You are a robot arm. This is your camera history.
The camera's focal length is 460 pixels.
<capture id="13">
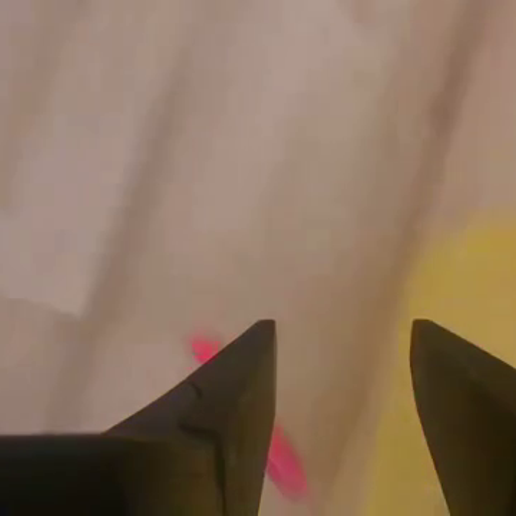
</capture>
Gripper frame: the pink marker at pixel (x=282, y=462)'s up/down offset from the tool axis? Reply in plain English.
In the gripper frame, the vertical correction needed to align with the pink marker at pixel (x=282, y=462) is 113mm down.
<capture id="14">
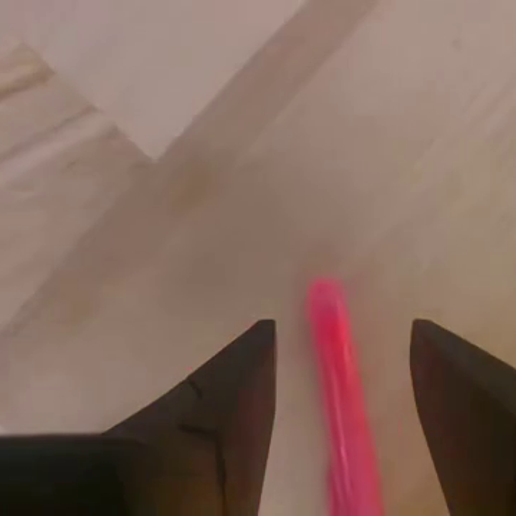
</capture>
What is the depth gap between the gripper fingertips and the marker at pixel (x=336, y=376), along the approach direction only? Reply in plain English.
Along the tool axis, the marker at pixel (x=336, y=376) sits beyond the tool tip by 11mm.
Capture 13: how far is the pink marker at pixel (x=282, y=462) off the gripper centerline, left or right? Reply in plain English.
The left/right displacement of the pink marker at pixel (x=282, y=462) relative to the tool tip is 20mm to the left.
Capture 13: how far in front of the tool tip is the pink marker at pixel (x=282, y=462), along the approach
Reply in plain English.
Projected onto the approach axis, the distance from the fingertips to the pink marker at pixel (x=282, y=462) comes to 78mm.
